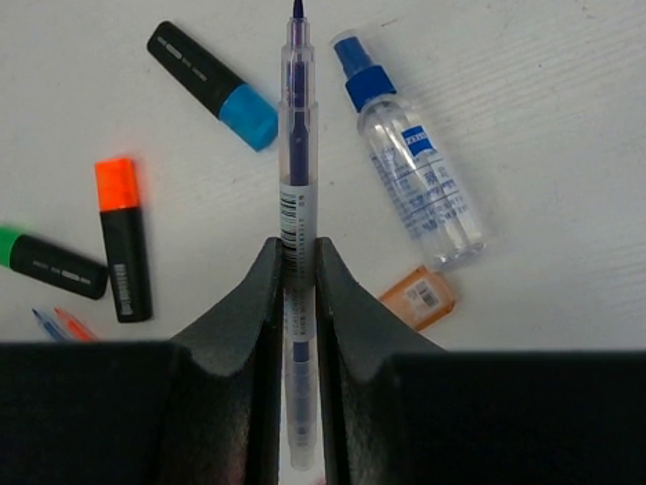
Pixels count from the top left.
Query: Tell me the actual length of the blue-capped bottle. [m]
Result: 0.129
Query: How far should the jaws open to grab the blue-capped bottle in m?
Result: 0.030
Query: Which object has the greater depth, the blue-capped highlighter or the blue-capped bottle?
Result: blue-capped highlighter
